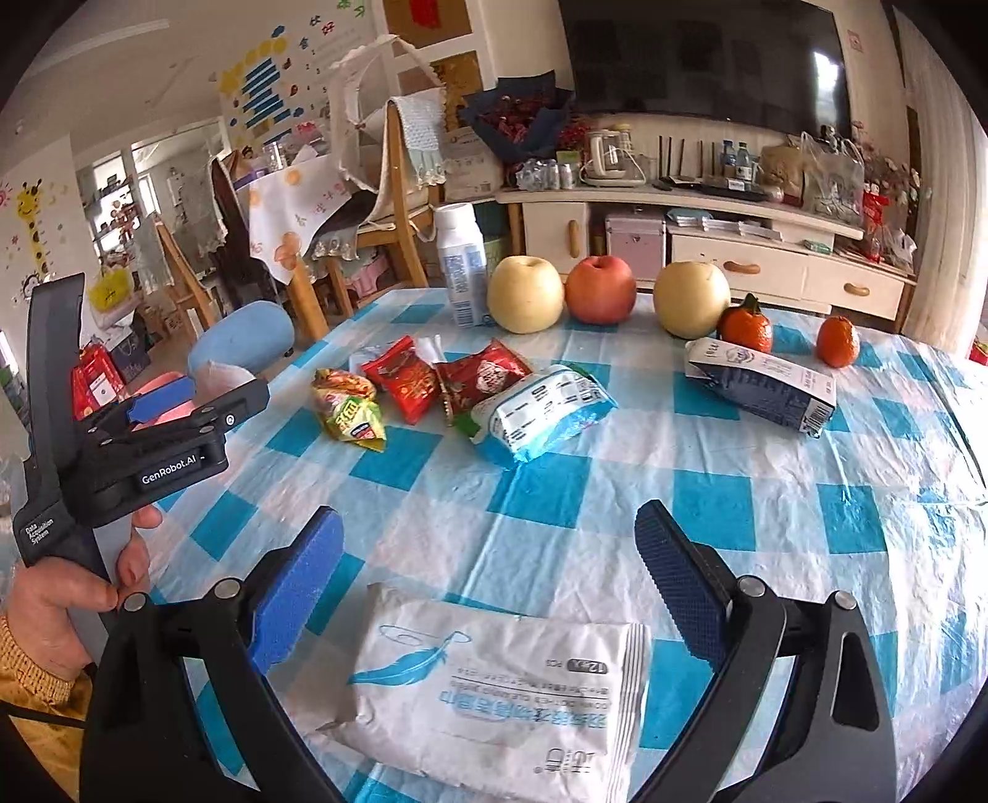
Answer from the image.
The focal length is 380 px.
Once the picture is rotated 180 degrees, which would have the larger top-origin y pixel value, the blue-white packet at (x=523, y=422) or the white MAGICDAY pouch at (x=485, y=701)?

the blue-white packet

If I tell someone to run a cable straight from the camera to one object, which needs more cable, the red wrapper at (x=399, y=369) or the white MAGICDAY pouch at (x=485, y=701)?

the red wrapper

A caption banner slides in from one edge of the photo. From which edge, top or bottom, must it come to cover the white MAGICDAY pouch at (x=485, y=701) before the blue-white packet at (x=523, y=422)?

bottom

